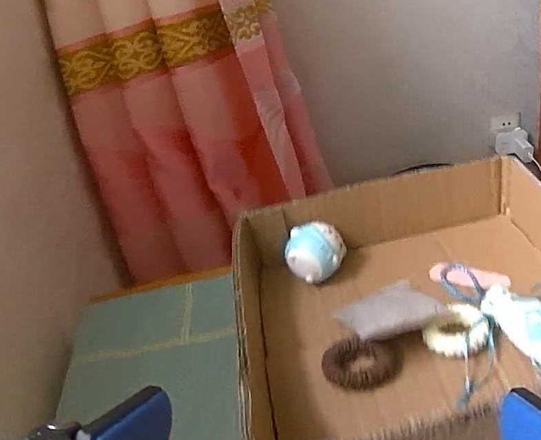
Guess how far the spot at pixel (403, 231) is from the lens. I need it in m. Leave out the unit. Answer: 0.46
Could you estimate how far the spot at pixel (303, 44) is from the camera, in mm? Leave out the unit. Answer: 1045
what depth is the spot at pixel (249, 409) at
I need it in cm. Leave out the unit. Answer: 26
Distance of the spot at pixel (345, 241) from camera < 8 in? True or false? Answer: False.
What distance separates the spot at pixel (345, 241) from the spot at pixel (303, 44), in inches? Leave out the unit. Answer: 28
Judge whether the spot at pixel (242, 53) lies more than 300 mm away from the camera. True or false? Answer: True.
